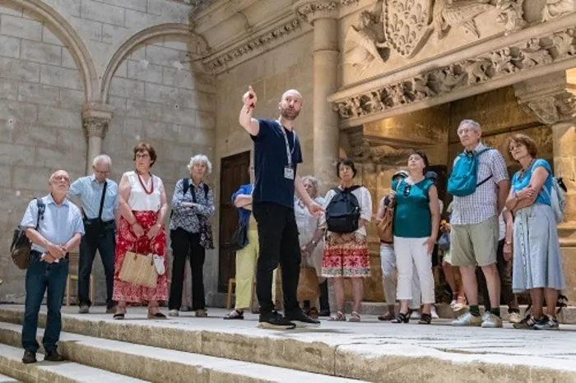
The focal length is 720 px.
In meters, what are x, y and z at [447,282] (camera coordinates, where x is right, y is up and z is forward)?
(1.91, -1.09, 8.66)

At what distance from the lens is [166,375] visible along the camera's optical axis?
3.89 meters

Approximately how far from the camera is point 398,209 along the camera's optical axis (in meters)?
6.02

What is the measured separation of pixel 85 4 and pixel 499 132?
629 cm

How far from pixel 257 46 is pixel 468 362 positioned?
8976 millimetres

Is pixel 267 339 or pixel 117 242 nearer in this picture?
pixel 267 339

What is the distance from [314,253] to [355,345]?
3851 millimetres

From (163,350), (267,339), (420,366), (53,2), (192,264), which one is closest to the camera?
(420,366)

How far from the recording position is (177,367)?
3801 millimetres

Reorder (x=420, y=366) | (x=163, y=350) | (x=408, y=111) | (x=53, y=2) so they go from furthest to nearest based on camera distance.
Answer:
(x=53, y=2)
(x=408, y=111)
(x=163, y=350)
(x=420, y=366)

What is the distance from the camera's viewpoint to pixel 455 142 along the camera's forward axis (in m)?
9.91

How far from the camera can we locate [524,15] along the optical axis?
6766mm

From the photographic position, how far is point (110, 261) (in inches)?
289

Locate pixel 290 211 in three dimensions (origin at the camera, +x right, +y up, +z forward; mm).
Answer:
(13, -124, 4461)

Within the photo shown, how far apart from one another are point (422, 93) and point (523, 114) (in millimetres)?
1885

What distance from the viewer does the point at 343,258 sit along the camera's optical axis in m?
6.48

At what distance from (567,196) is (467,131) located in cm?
203

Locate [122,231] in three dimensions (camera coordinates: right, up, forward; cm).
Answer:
(-142, -34, 617)

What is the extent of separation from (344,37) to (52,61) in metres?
4.42

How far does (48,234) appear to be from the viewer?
493 centimetres

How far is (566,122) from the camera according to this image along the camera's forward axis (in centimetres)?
692

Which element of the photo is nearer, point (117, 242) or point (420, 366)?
point (420, 366)

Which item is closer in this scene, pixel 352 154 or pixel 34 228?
pixel 34 228
